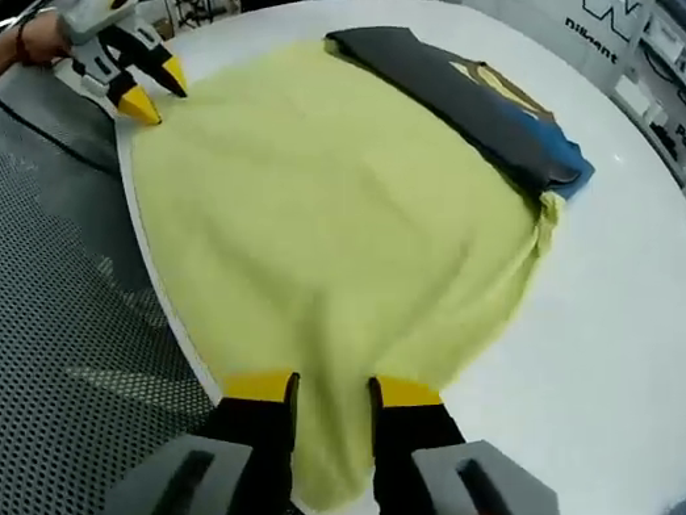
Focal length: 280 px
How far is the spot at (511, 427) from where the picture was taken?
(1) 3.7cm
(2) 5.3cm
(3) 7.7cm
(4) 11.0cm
(4)
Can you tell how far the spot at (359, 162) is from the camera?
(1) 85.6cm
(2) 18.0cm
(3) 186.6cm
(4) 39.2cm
(2)
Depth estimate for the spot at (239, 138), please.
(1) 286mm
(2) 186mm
(2)
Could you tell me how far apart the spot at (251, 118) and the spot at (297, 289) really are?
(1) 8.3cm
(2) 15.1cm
(2)
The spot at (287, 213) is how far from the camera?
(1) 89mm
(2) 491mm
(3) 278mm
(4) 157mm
(4)
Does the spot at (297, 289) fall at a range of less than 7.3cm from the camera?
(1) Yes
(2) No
(2)
